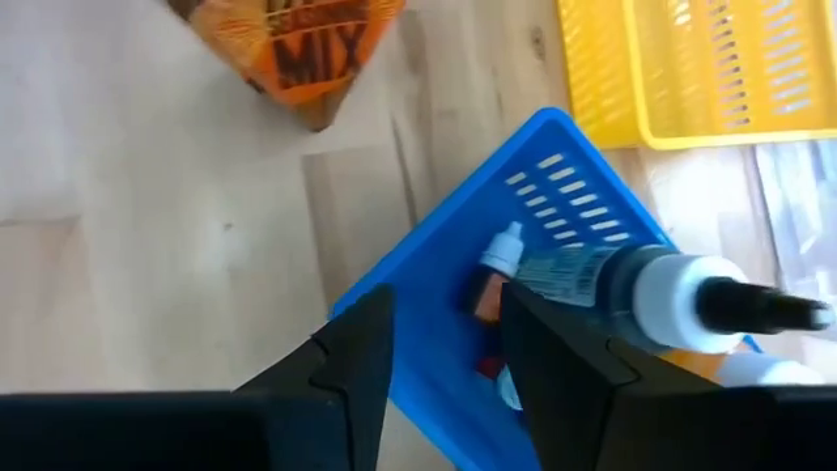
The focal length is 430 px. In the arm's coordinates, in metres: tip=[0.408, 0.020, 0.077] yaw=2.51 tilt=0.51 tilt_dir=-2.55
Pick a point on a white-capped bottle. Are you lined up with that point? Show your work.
White-capped bottle: pixel (654, 288)
Where the gripper would land: (403, 296)
Error right in the picture: about 0.057 m
Error up in the picture: about 0.005 m
Picture right, in the arm's axes = (cos(yaw), sin(yaw)) = (cos(2.51), sin(2.51)) = (-0.807, 0.590)
Picture up, in the arm's axes = (-sin(yaw), cos(yaw)) = (-0.590, -0.807)
Move = error right * picture right + error up * picture up = 0.057 * (-0.807, 0.590) + 0.005 * (-0.590, -0.807) = (-0.049, 0.030) m
Goal = tip + move = (0.408, 0.020) + (-0.049, 0.030) = (0.359, 0.050) m
Distance to move = sqrt((-0.049)^2 + 0.030^2) = 0.057 m
Lined up (within 0.02 m)? 0.057 >= 0.02, so no
